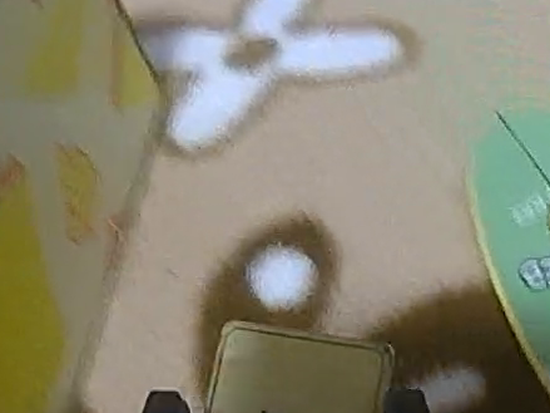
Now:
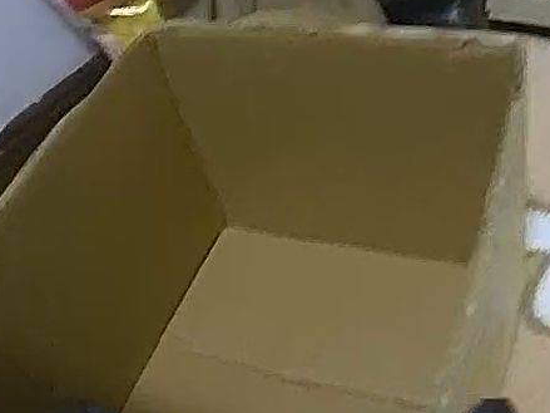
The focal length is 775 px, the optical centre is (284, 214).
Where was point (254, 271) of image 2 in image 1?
out of view
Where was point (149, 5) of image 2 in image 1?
out of view
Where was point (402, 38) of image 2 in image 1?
out of view
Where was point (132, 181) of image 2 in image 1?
out of view
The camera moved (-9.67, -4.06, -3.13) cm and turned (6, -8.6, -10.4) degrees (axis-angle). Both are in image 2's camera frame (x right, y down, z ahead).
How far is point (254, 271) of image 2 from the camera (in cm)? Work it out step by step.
Same point in image 1: out of view, so can't triangulate
Depth by eye ≈ 33.5 cm
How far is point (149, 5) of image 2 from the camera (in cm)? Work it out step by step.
Same point in image 1: out of view, so can't triangulate
Depth by eye ≈ 108.9 cm
